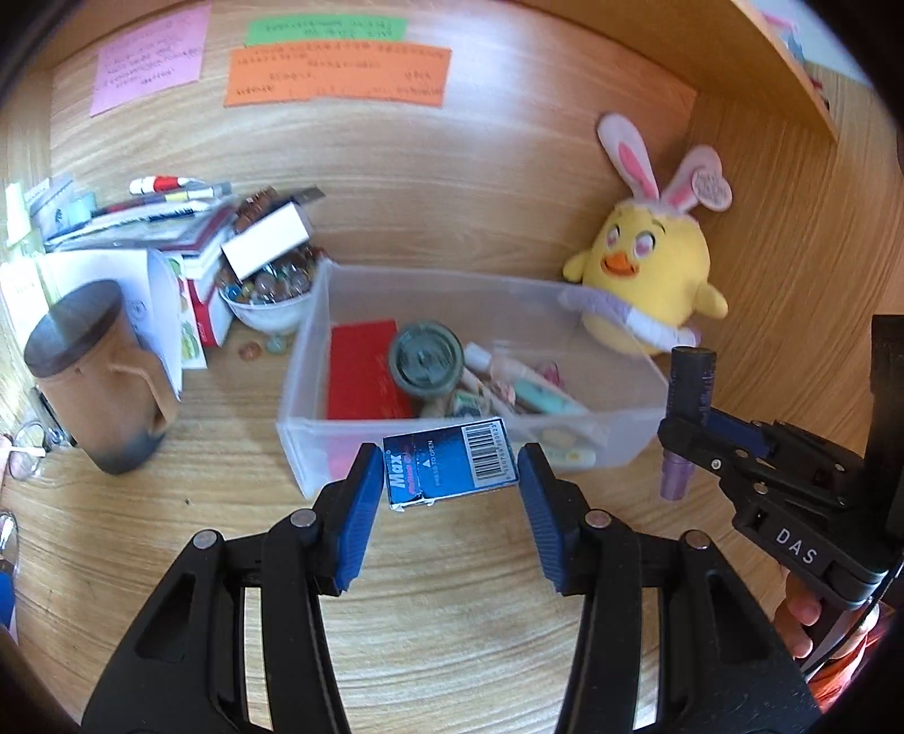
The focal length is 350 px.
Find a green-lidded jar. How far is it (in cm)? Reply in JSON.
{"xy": [425, 363], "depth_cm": 18.0}
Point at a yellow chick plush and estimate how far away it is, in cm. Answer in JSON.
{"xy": [650, 288], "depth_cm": 29.1}
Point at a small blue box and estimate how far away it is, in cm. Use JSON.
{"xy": [451, 470], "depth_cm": 11.7}
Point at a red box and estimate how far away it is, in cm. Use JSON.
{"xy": [362, 370], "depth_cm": 23.6}
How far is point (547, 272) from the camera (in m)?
0.422
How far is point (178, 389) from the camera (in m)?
0.225
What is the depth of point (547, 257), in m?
0.408
